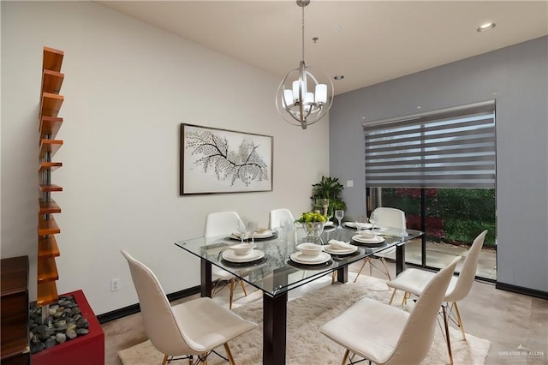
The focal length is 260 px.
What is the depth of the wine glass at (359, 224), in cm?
264.6
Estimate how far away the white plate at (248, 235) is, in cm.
234.8
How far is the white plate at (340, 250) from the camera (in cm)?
183.2
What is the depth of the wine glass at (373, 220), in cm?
264.6
